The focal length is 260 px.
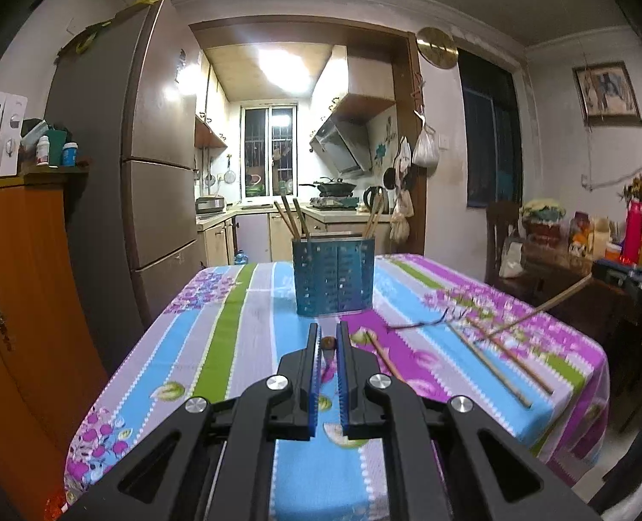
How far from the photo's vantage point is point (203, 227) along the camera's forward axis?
1.61m

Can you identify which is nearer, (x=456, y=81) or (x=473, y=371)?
(x=473, y=371)

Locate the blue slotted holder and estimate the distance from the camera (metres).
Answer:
[333, 277], 0.465 metres

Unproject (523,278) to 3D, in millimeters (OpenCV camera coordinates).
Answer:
(1477, 117, 1494)

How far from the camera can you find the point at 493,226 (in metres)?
1.66

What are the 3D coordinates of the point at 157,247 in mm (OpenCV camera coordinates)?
(-590, -50, 818)

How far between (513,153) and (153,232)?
2595 mm

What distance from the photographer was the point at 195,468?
0.04 metres

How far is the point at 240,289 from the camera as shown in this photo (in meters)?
0.63

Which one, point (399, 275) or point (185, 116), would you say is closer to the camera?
point (399, 275)

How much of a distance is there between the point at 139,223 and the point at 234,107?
10.469 feet

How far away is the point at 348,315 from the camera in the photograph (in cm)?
47.5

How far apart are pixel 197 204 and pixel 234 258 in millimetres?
879

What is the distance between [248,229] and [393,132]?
2.01 meters

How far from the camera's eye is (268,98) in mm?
3130

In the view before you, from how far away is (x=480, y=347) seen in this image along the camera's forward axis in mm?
332

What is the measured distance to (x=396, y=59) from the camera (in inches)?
57.04

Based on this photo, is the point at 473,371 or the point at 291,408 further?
the point at 473,371

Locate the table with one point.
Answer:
(251,328)
